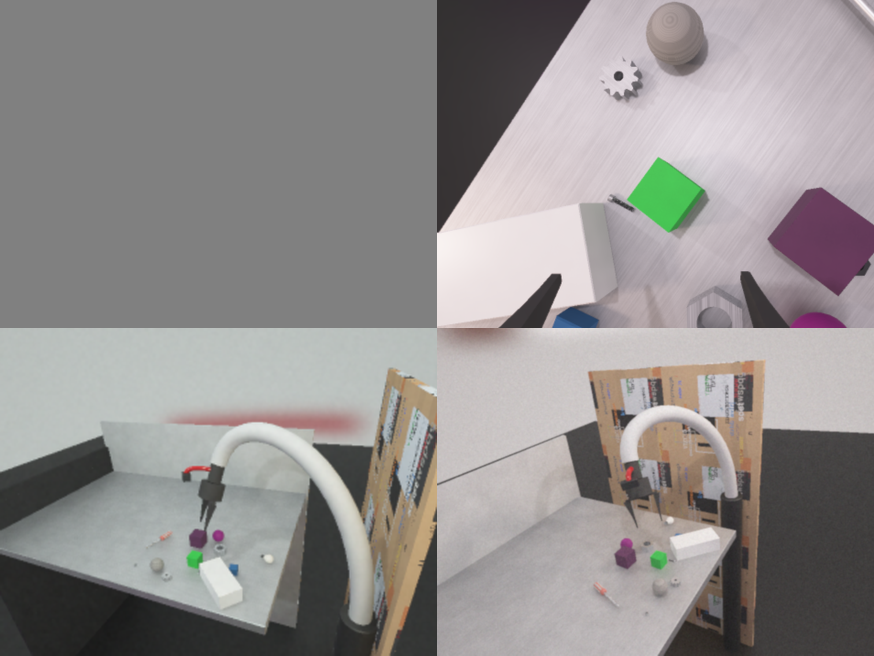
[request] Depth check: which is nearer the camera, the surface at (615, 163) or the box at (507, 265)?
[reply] the box at (507, 265)
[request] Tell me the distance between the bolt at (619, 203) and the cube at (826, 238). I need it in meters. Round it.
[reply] 0.15 m
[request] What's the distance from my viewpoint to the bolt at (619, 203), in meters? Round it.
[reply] 0.28 m
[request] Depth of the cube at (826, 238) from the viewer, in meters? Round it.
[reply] 0.20 m
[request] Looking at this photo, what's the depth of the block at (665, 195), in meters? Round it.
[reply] 0.24 m
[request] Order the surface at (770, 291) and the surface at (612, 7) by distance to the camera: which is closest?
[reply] the surface at (770, 291)
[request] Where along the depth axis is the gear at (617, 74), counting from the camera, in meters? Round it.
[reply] 0.28 m
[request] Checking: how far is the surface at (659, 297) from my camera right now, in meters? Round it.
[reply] 0.27 m
